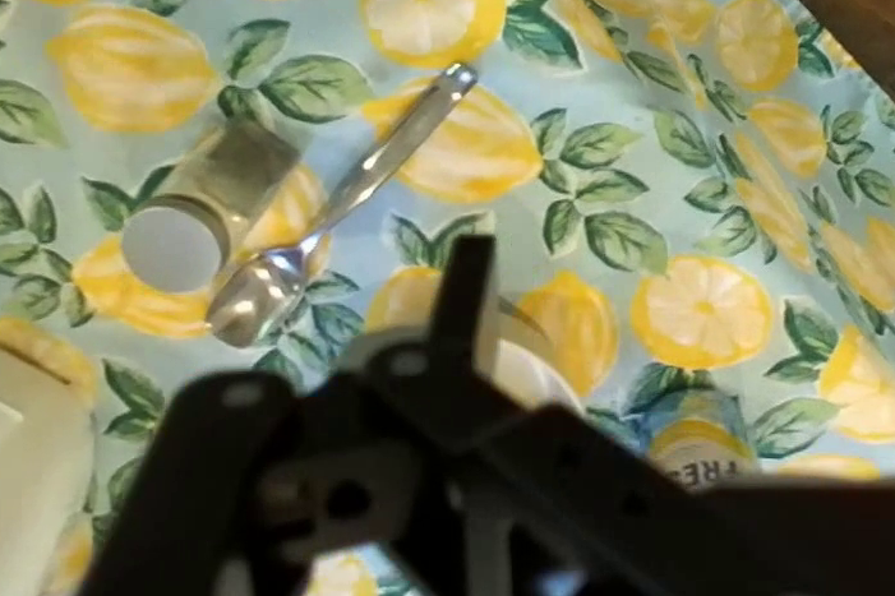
- Need depth of the silver spoon from the camera. Spell it out.
- Four hundred ninety-five millimetres.
- Set the gripper width for the bottle near (190, 223): how wide is it? Spell it out.
- Forty-one millimetres.
- What's the z-distance of the bottle near (190, 223) from the camera? Spell it out.
- Three hundred ninety-one millimetres.
